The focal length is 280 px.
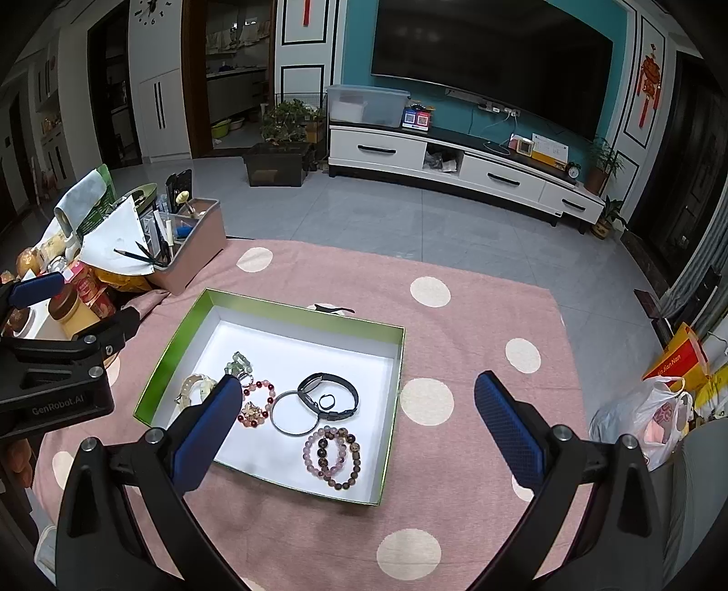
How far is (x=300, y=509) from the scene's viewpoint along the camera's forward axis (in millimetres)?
236

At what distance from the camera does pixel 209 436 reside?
78 millimetres

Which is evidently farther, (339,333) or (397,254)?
(397,254)

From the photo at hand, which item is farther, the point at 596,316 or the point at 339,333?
the point at 596,316

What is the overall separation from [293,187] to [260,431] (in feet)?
5.311

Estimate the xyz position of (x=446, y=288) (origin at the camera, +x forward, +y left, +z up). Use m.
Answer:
(0.487, -0.155, 0.012)

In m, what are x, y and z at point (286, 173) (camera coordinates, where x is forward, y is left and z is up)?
(1.600, 0.460, 0.762)

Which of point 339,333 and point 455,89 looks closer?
point 339,333

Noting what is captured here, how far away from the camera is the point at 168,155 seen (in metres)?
2.067

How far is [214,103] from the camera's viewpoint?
2.149 metres

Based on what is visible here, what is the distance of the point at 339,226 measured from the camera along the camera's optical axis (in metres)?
1.378

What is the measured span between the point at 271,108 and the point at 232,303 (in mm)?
1996

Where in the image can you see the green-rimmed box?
(291, 303)

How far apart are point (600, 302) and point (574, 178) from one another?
0.958 meters

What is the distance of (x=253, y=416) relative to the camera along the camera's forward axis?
0.303 m

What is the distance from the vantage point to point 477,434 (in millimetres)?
309

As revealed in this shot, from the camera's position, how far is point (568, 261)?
4.593 ft

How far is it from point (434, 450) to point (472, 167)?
1698 mm
